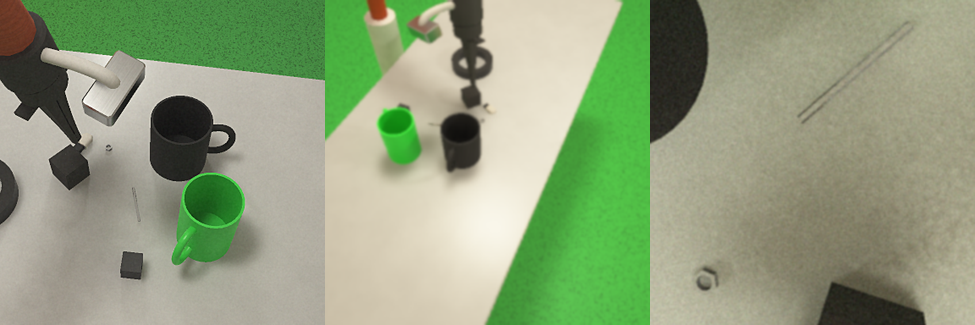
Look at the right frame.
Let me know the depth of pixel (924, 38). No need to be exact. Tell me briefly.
In this image, the depth of pixel (924, 38) is roughly 23 centimetres.
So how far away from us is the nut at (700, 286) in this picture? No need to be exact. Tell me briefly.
From the lens, the nut at (700, 286) is about 25 centimetres away.
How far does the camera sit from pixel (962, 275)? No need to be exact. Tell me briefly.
Seen from the camera, pixel (962, 275) lies at a depth of 23 centimetres.
